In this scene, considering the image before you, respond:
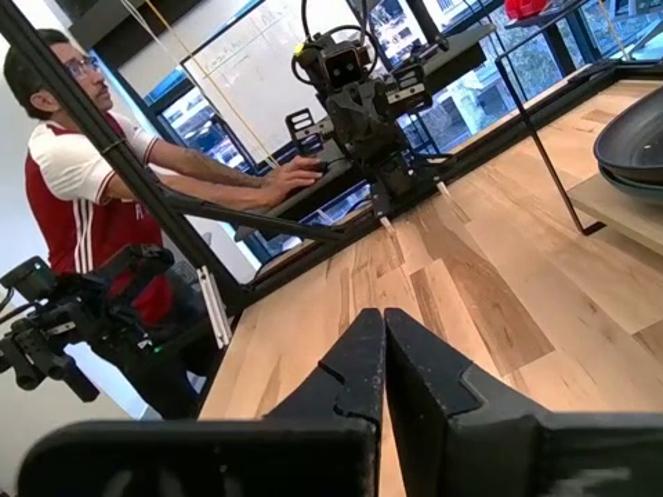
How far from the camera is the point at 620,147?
33.4 centimetres

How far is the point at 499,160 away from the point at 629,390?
49.3cm

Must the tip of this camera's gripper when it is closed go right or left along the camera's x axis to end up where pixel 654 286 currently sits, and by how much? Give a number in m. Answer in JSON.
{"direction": "right", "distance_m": 0.219}

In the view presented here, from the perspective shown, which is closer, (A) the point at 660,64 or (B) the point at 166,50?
(A) the point at 660,64

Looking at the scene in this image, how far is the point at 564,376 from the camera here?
299 millimetres

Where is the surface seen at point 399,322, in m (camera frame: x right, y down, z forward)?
(0.014, 0.016, 0.094)

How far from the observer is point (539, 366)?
31.8 cm

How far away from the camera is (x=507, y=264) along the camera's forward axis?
1.471 feet

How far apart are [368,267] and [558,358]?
0.359 metres

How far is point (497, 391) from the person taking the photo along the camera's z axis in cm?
6.5

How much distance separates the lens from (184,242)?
789mm

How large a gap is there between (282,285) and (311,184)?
0.373 meters

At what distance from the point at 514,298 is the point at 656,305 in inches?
4.46

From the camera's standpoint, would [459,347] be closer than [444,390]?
No

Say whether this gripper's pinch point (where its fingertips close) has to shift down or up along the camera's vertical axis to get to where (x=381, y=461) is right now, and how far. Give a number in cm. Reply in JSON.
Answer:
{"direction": "down", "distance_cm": 14.0}

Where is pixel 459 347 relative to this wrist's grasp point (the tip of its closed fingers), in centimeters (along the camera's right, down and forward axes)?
(9.8, 6.7, 27.9)

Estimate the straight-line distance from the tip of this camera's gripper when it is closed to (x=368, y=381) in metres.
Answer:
0.041

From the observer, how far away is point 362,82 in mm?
580

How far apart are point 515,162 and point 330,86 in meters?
0.289

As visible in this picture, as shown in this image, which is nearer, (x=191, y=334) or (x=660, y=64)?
(x=660, y=64)

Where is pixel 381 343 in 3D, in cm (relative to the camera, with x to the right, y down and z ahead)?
(0.9, 1.8, 8.3)

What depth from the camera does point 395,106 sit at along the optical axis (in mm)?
581

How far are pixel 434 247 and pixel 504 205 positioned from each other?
102mm

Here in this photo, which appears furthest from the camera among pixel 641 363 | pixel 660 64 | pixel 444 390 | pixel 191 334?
pixel 191 334

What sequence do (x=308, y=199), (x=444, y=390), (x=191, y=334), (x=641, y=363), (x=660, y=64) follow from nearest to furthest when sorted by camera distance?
(x=444, y=390), (x=641, y=363), (x=660, y=64), (x=191, y=334), (x=308, y=199)

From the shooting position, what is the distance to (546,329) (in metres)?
0.343

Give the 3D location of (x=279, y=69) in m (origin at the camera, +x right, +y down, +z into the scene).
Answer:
(-0.375, -1.300, 3.267)
